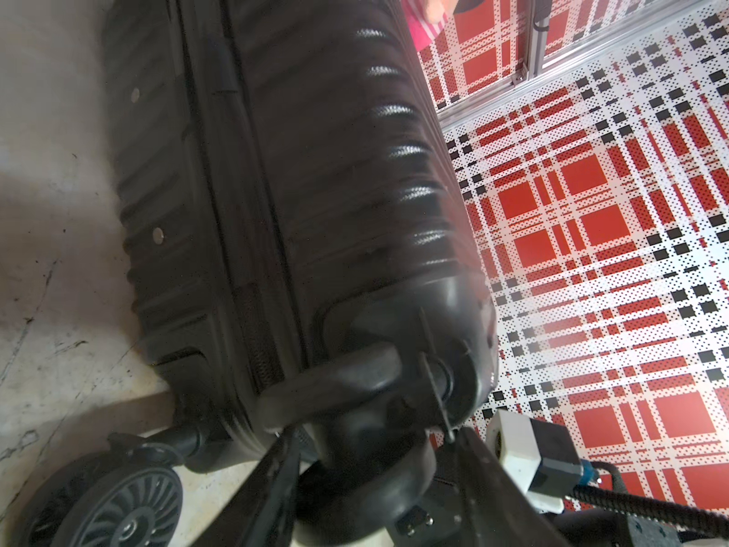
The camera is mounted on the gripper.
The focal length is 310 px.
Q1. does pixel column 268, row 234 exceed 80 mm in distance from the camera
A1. Yes

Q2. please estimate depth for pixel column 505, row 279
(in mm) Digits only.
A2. 691

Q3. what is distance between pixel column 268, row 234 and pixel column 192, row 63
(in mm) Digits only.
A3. 107

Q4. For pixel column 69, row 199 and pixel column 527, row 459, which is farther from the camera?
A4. pixel column 69, row 199

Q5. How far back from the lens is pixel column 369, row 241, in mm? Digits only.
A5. 133

